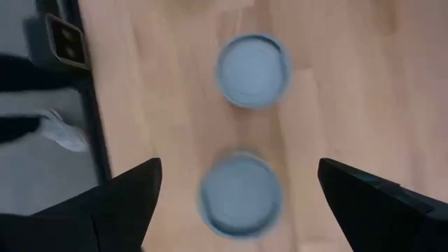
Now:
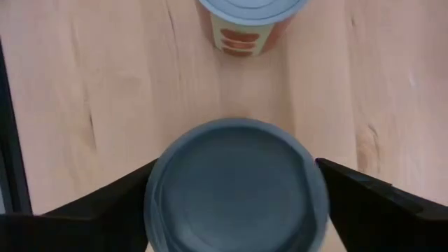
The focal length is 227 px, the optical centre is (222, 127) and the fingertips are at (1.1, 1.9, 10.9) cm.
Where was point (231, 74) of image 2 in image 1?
[242, 122]
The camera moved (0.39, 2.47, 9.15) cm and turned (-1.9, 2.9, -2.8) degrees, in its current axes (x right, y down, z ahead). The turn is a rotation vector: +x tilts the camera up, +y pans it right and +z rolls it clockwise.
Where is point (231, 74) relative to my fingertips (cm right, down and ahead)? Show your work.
In image 1: (242, 122)
Lens distortion: small
Without the rotation = (242, 122) rotated by (1.9, -2.9, 2.8) degrees = (231, 115)
Shift in y = 115 - 74 = 41 px
Pixels from centre = 115 - 127 = -12 px
Depth = (focal length * move down - pixels from centre * move ahead) / shift = (227 * 2.47 - (-12) * 9.15) / 41 = (560.69 - (-109.8)) / 41 = 670.49 / 41 = 16.4 cm
Right of the camera = (x - centre x) * depth / focal length = (231 - 222) * 16.4 / 227 = 0.7 cm
Down from the camera = (y - centre y) * depth / focal length = (74 - 127) * 16.4 / 227 = -3.8 cm
Offset = (right, down, depth) - fingertips = (0.7, -3.8, 16.4) - (1.1, 1.9, 10.9) = (-0.4, -5.7, 5.5) cm
Between the fingers? no
